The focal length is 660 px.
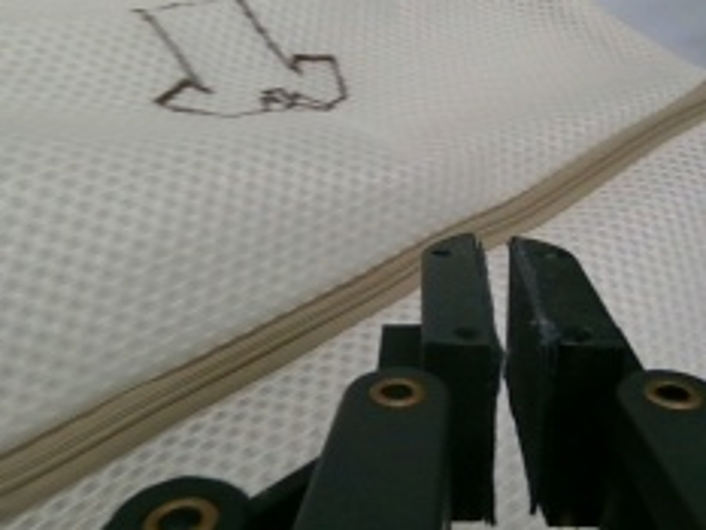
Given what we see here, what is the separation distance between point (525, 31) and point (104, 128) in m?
0.16

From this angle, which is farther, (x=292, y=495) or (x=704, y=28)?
(x=704, y=28)

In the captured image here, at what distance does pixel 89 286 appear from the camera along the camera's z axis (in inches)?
5.58

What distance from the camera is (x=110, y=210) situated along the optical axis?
0.498ft

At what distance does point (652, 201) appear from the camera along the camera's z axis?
0.19m

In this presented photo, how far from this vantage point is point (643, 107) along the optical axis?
0.697 feet

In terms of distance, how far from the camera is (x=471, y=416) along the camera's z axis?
0.253 ft

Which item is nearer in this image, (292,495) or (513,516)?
(292,495)

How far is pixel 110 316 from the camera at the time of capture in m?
0.14

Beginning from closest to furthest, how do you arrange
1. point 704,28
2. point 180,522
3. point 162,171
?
point 180,522
point 162,171
point 704,28

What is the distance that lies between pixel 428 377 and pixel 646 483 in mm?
25

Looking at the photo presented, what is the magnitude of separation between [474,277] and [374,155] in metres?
0.09

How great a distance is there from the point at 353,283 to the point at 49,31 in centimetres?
11.8

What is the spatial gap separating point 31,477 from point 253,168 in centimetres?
8.4

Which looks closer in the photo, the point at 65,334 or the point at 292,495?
the point at 292,495

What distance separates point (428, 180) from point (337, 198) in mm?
27

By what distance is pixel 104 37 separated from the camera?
203 mm

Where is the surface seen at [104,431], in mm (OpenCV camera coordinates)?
(-43, 30, 121)

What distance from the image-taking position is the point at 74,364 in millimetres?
123

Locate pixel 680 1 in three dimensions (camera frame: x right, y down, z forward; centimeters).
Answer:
(15.3, -12.3, 29.3)

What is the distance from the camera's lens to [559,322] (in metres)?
0.08

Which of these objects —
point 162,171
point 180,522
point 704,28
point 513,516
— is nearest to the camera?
point 180,522

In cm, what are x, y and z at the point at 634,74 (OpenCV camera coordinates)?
(10.3, -7.0, 23.2)
